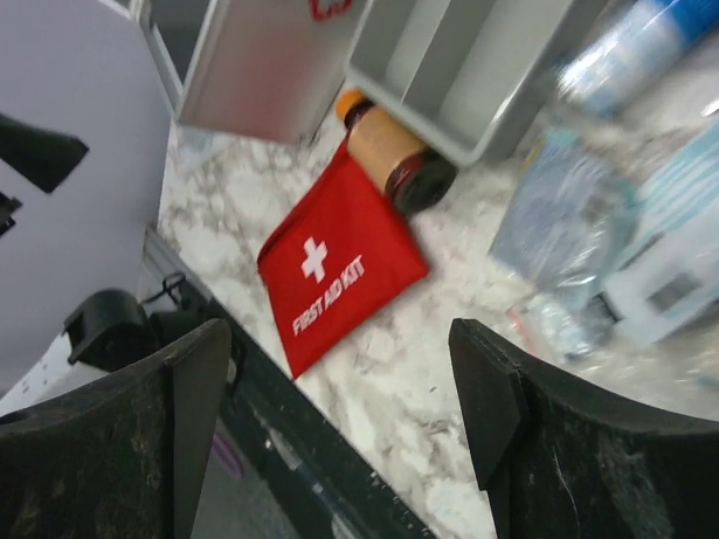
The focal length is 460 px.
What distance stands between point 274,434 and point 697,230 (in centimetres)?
40.2

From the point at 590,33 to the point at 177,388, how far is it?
227 mm

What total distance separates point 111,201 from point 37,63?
20.7 centimetres

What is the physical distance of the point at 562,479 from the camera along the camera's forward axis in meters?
0.07

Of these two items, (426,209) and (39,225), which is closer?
(426,209)

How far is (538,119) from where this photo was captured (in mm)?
250

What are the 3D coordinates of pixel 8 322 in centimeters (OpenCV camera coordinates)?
(-54.0, 8.1, 70.2)

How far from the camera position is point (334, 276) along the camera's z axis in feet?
1.16

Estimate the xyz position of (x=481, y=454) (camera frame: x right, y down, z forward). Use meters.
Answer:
(0.031, 0.047, 0.117)

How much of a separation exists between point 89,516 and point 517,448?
0.08 metres

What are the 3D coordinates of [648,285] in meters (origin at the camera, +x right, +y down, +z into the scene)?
(0.122, 0.007, 0.193)

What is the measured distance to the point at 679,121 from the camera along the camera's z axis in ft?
0.66

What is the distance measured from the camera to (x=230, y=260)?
1.761 feet

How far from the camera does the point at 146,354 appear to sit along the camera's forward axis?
504 millimetres

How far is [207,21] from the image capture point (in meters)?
0.29

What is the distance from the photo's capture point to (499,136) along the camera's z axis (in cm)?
24.5

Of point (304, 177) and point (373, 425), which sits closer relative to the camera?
point (373, 425)

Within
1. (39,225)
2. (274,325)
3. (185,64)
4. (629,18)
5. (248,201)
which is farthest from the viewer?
(39,225)

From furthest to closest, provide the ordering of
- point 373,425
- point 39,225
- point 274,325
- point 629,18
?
point 39,225
point 274,325
point 373,425
point 629,18

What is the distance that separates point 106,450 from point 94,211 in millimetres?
748

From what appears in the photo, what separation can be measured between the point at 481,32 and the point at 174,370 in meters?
0.27

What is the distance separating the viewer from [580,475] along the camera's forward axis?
66 millimetres

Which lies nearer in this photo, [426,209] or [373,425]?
[426,209]
